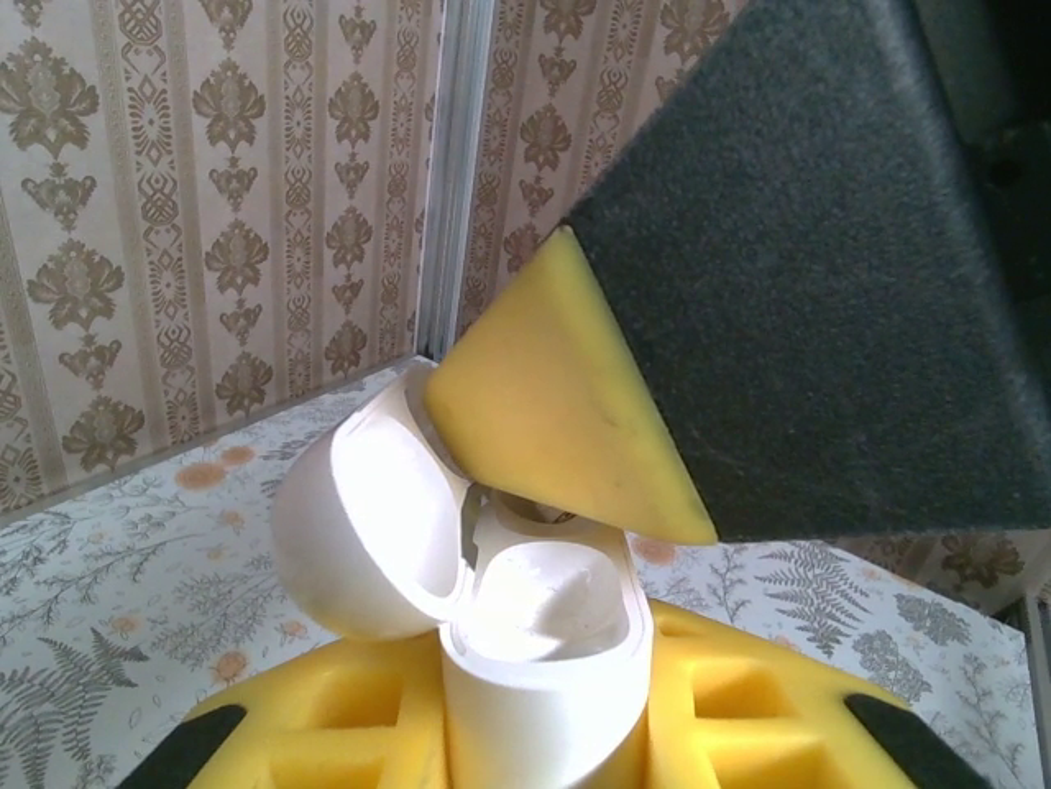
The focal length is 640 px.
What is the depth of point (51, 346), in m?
0.498
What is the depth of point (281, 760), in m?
0.055
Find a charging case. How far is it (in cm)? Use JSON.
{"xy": [388, 546], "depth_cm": 5.6}
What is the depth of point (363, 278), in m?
0.762
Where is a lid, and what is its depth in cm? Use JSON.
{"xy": [370, 502], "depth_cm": 5.8}
